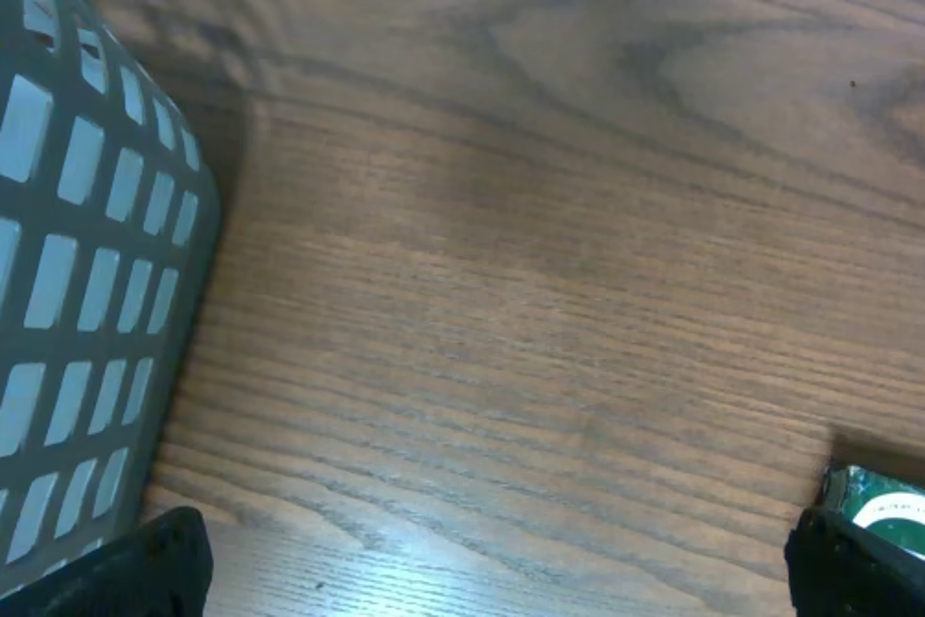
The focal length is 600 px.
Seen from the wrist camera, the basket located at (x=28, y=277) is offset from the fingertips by 12.1 centimetres left.
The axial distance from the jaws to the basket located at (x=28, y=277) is 7.4 centimetres.
